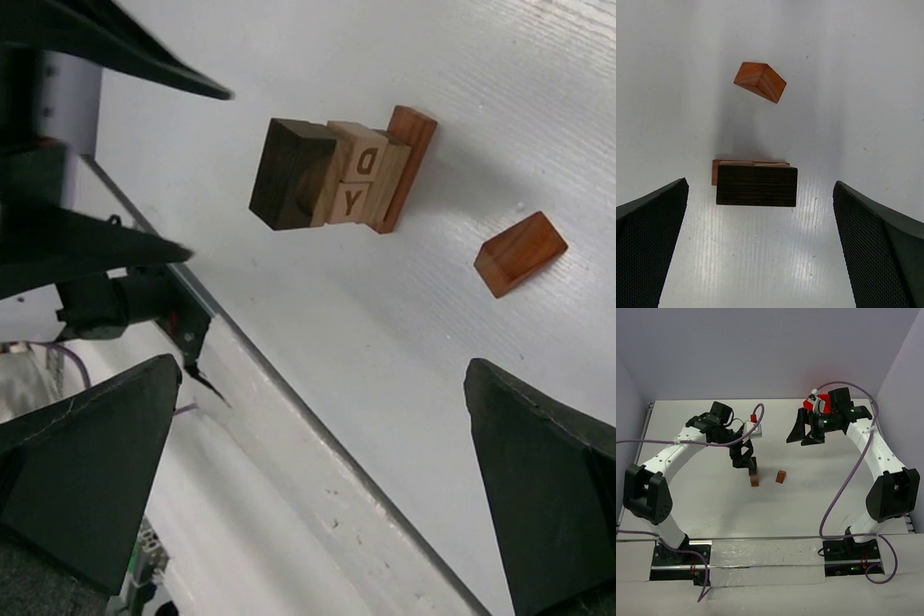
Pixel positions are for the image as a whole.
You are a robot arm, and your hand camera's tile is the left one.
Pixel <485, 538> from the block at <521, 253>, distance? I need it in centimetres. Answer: Somewhere around 22.7 centimetres.
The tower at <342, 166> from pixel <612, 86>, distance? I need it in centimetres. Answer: Somewhere around 15.6 centimetres.
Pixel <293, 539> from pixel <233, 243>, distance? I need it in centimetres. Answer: Somewhere around 34.9 centimetres.
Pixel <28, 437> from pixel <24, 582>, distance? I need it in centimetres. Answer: Somewhere around 2.3 centimetres.
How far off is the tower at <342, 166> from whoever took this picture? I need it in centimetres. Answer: Close to 31.1 centimetres.
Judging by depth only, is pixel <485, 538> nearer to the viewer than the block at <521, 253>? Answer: No.
